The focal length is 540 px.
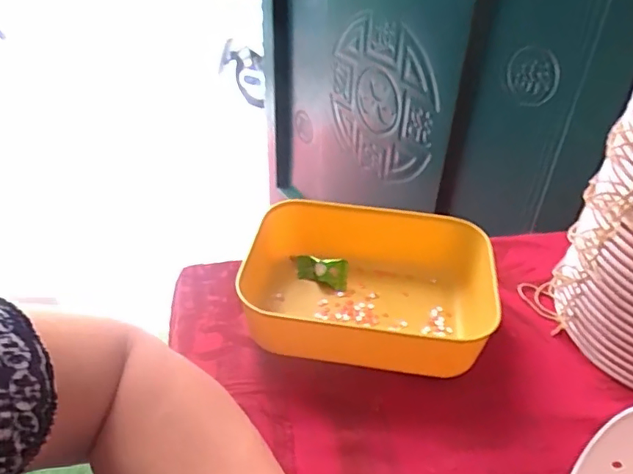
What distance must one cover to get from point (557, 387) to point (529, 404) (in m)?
0.03

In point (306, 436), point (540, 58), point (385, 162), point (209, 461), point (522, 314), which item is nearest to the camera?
point (209, 461)

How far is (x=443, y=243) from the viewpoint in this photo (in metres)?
0.48

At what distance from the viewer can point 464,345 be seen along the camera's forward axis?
37.2cm

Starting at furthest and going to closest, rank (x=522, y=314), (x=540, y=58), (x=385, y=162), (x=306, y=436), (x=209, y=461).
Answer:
(x=385, y=162) > (x=540, y=58) > (x=522, y=314) > (x=306, y=436) > (x=209, y=461)

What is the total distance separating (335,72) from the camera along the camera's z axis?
1002 mm

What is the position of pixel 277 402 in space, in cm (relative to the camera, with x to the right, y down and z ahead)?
(-2.8, 11.9, 38.7)

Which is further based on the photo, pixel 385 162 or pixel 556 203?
pixel 385 162

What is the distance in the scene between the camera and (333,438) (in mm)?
365

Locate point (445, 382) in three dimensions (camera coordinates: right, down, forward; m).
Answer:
(0.095, 0.108, 0.401)

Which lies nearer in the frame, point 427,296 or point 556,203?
point 427,296

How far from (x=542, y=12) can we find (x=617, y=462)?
20.78 inches

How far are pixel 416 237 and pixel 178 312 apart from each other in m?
0.22

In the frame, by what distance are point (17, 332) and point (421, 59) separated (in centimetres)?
66.8

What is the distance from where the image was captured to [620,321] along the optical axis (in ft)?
1.32

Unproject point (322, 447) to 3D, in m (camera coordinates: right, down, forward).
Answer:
(0.004, 0.141, 0.361)

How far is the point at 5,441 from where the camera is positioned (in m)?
0.25

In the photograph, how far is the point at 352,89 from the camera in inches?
36.73

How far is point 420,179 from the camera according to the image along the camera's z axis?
854 mm

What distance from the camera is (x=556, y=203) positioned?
663mm

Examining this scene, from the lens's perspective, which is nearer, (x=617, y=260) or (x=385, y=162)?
(x=617, y=260)

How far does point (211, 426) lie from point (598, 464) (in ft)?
0.70

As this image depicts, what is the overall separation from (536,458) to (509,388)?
0.192 feet
